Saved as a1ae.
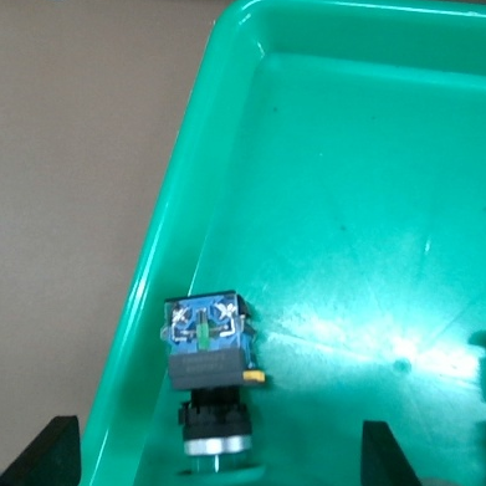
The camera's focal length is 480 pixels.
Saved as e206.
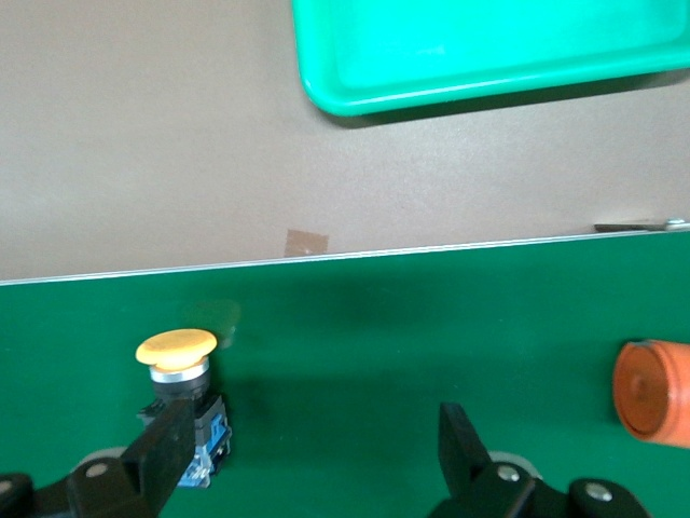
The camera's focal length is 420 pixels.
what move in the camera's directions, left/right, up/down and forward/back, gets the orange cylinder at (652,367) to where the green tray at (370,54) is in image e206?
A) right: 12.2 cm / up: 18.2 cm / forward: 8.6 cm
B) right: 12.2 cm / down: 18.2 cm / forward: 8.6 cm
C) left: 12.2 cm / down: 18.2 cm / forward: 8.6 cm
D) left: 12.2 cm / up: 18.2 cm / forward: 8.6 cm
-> D)
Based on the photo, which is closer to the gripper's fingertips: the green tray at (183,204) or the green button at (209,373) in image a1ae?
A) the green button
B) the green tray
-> A)
